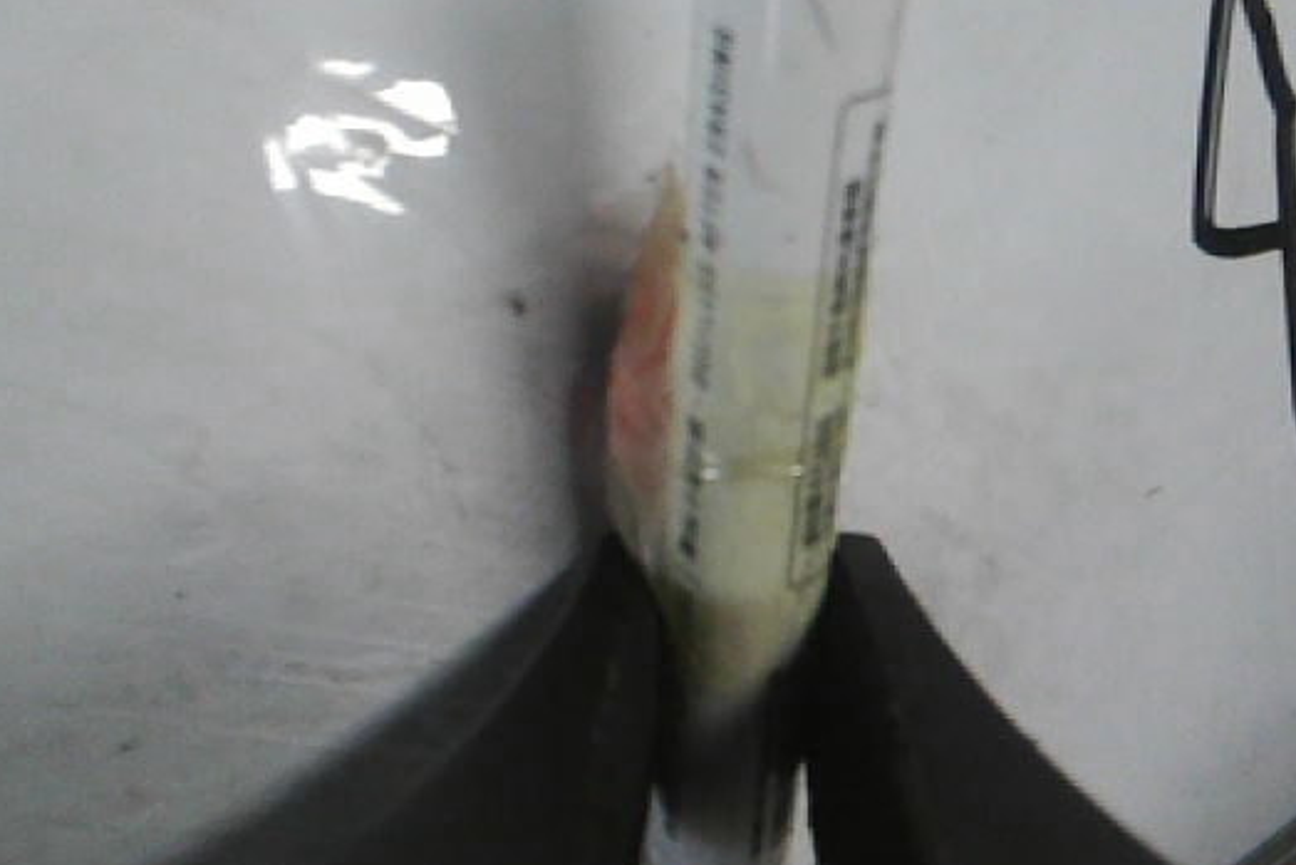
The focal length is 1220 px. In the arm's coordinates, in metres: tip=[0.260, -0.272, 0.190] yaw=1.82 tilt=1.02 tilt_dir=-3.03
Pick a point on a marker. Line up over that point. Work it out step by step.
Marker: pixel (776, 229)
Where the gripper would land: (738, 624)
Error right in the image ≈ -0.008 m (measured parallel to the ground, though from here the point appears right of the landing spot)
Error up in the image ≈ 0.011 m
Image right, in the arm's axes = (cos(yaw), sin(yaw)) = (cos(1.82), sin(1.82)) = (-0.247, 0.969)
Image up, in the arm's axes = (-sin(yaw), cos(yaw)) = (-0.969, -0.247)
Move = error right × image right + error up × image up = -0.008 × (-0.247, 0.969) + 0.011 × (-0.969, -0.247) = (-0.009, -0.010) m
Target = tip + move = (0.260, -0.272) + (-0.009, -0.010) = (0.251, -0.282) m
Length of the move = √((-0.009)² + (-0.010)²) = 0.013 m
Lined up before moving (within 0.02 m)? 0.013 < 0.02, so yes
